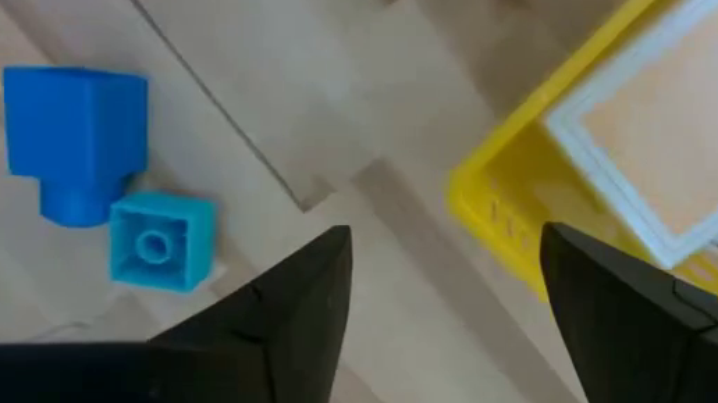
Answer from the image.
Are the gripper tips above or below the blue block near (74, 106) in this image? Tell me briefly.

In the image, the gripper tips are below the blue block near (74, 106).

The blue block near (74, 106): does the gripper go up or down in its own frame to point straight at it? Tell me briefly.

Move up.

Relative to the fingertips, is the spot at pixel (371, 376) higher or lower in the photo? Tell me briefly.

The spot at pixel (371, 376) is lower in the photo.

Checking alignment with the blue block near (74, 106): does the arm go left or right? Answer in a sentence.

With respect to the fingers, the blue block near (74, 106) is located on the left.

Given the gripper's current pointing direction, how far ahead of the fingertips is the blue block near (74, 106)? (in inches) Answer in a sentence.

The gripper's remaining advance to be level with the blue block near (74, 106) is 2.1 inches.

